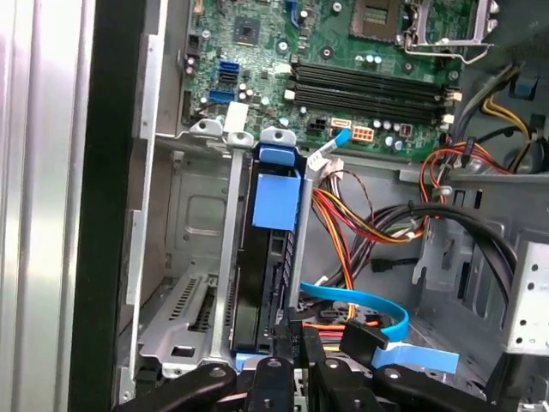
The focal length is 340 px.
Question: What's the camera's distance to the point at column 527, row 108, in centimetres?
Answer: It's about 32.8 centimetres away.

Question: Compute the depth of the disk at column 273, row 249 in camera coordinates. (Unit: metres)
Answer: Somewhere near 0.176 metres.

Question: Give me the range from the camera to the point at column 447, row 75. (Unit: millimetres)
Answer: Depth: 309 millimetres.

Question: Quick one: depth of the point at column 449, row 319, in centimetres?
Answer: It's roughly 28.6 centimetres from the lens.

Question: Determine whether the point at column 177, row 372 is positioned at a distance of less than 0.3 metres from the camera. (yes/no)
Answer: Yes

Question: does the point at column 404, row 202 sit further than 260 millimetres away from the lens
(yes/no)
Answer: Yes

